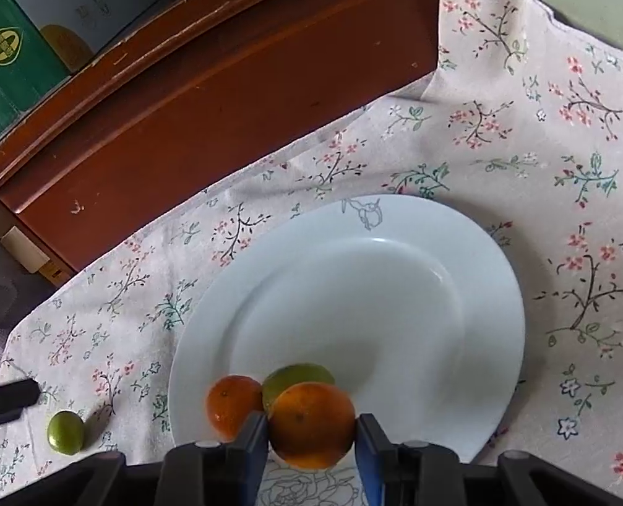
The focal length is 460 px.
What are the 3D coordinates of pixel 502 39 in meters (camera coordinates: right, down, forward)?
(0.131, -0.153, 0.279)

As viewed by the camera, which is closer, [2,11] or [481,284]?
[481,284]

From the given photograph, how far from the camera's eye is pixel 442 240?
247 millimetres

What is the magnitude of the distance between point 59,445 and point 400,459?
276 mm

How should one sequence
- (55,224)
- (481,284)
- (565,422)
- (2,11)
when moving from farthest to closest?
(55,224)
(2,11)
(481,284)
(565,422)

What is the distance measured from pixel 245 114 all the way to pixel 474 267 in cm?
22.4

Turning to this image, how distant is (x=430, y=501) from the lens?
6.9 cm

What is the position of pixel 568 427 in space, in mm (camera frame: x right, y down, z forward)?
(108, 69, 161)

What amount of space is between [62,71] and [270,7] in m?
0.158

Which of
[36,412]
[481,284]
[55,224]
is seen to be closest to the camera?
[481,284]

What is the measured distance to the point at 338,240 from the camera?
288 millimetres

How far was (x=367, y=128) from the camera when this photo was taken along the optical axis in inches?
14.16

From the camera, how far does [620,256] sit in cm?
20.1

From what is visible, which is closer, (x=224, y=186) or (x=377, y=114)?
(x=377, y=114)

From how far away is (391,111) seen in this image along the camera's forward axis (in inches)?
13.76

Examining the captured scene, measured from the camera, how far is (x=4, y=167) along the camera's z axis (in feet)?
1.055

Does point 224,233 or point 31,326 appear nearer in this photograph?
point 224,233

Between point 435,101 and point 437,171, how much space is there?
87 mm

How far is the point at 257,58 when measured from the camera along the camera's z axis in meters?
0.327

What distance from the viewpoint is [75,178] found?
1.187 ft

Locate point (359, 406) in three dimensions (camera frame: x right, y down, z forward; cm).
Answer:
(2.3, 7.3, 21.2)

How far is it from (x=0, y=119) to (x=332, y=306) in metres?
0.303

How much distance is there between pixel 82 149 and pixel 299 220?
19.7 cm
